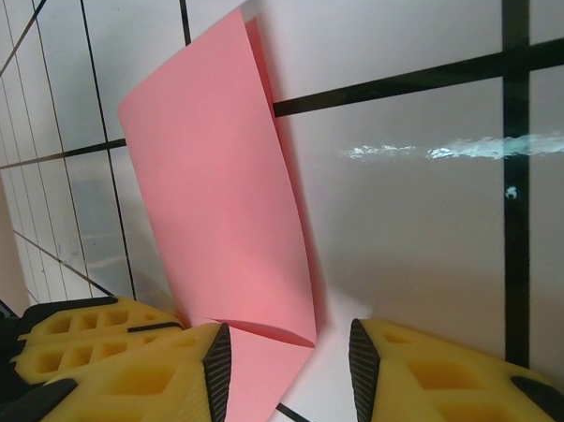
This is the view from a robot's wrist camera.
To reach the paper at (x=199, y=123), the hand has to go left.
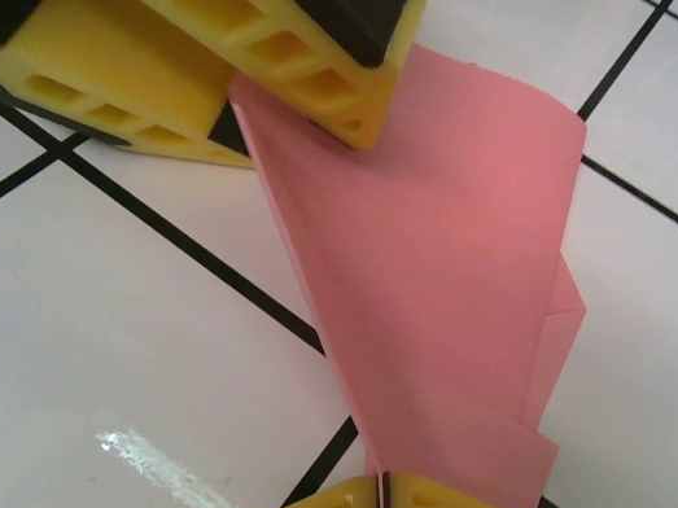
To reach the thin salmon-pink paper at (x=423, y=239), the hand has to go right.
